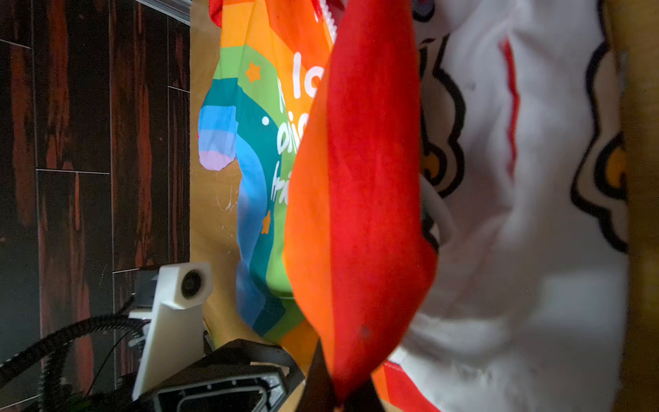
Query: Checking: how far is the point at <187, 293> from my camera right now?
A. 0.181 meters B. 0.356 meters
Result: A.
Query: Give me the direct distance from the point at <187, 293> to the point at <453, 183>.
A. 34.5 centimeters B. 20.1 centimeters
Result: B.
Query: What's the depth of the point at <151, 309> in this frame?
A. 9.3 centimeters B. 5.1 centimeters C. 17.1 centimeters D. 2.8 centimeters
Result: C.
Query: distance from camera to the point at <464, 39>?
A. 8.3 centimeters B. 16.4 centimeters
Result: A.
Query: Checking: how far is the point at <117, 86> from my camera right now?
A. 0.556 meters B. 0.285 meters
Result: A.
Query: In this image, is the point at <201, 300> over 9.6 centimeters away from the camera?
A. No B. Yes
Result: B.
